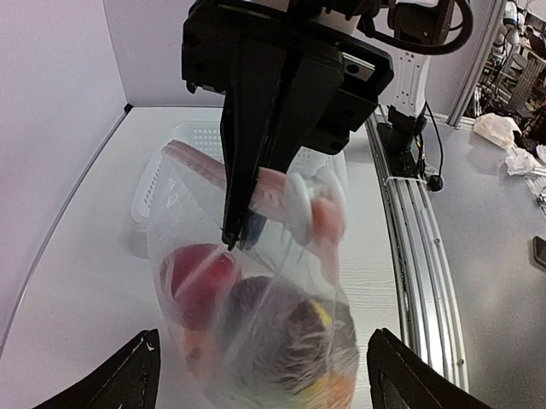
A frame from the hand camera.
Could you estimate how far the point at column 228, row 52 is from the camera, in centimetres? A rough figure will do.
12 cm
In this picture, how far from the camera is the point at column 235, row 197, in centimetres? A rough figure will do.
10 cm
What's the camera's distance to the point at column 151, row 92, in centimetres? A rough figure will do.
82 cm
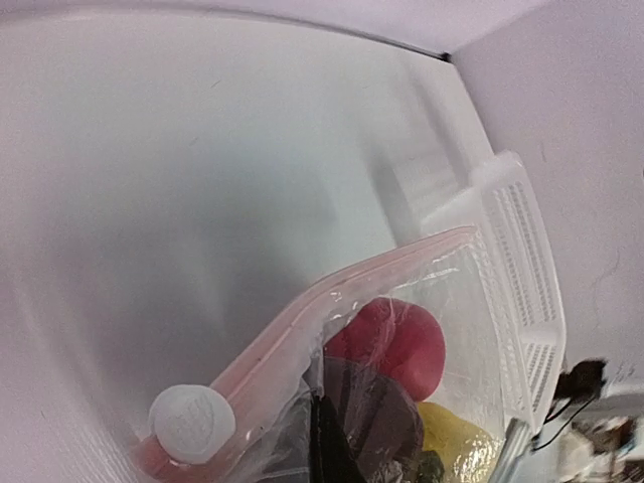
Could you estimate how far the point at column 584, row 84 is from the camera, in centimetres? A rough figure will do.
52 cm
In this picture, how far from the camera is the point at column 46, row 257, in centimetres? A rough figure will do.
17 cm
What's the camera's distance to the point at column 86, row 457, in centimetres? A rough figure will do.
15 cm
